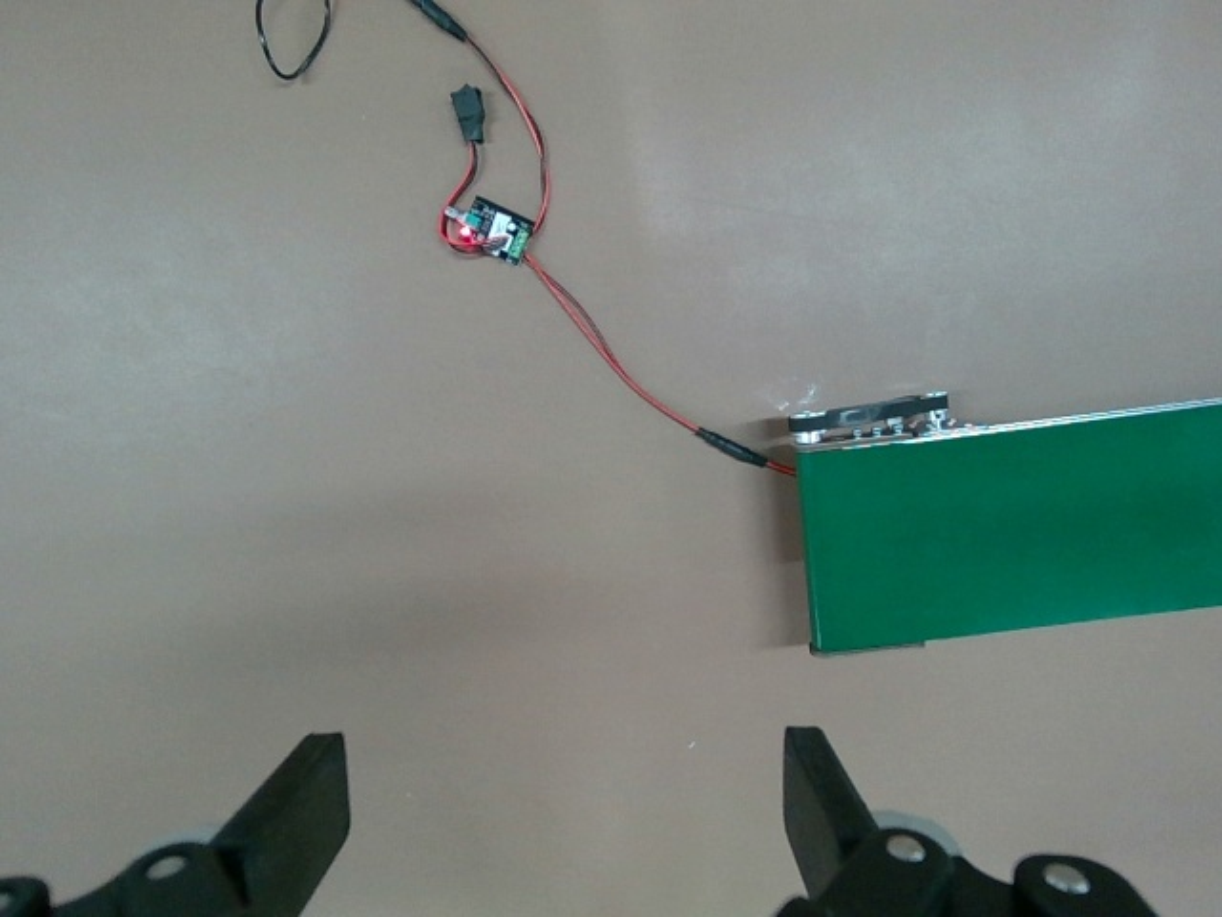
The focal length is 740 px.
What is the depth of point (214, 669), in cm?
62.6
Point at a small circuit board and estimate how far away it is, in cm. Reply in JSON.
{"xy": [493, 224], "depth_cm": 55.3}
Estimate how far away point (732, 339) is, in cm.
57.4
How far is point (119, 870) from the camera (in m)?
0.658
